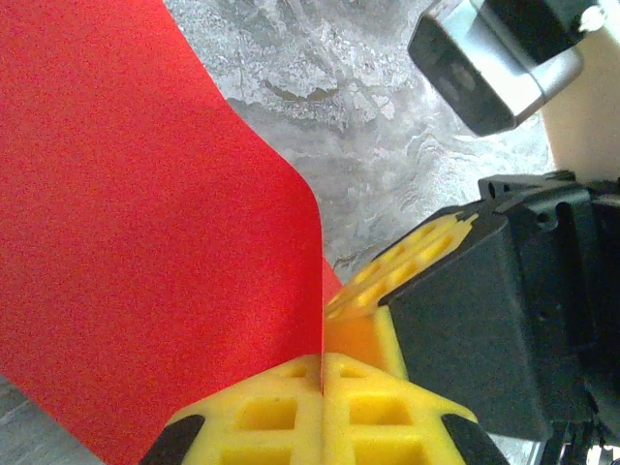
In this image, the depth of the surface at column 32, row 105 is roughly 3.8 inches.
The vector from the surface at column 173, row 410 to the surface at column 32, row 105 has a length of 3.6 inches.
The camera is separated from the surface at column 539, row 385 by 3.9 inches.
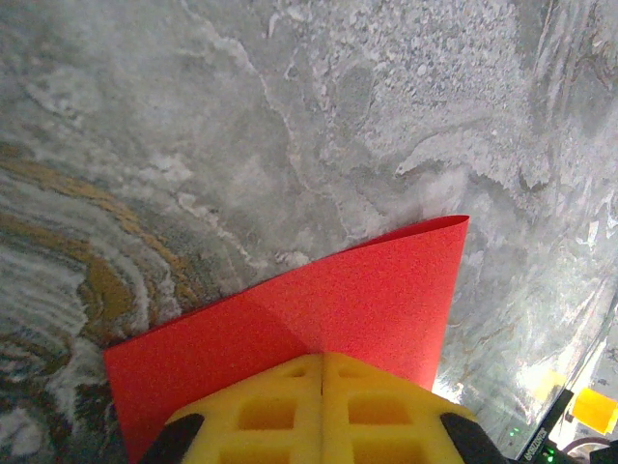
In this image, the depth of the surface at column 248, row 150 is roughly 2.5 inches.
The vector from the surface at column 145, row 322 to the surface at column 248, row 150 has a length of 1.3 inches.
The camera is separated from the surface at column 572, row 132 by 7.0 inches.
